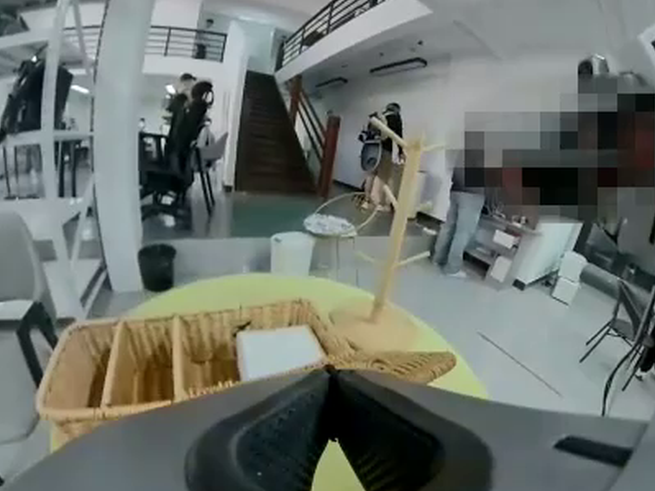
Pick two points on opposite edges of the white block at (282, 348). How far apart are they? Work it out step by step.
Actual size: about 9.7 cm
Edges: (237, 357), (318, 341)
Apparent size = sqrt((318 - 237)^2 + (357 - 341)^2) = 83 px
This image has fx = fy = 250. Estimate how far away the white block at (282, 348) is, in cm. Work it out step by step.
Distance = focal length * actual size / apparent size = 250 * 9.7 / 83 = 29.2 cm
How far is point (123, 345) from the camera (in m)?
0.220
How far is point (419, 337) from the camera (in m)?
0.444
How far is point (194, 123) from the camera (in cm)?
166.3
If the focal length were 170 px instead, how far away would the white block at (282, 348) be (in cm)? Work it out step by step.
Distance = focal length * actual size / apparent size = 170 * 9.7 / 83 = 19.9 cm
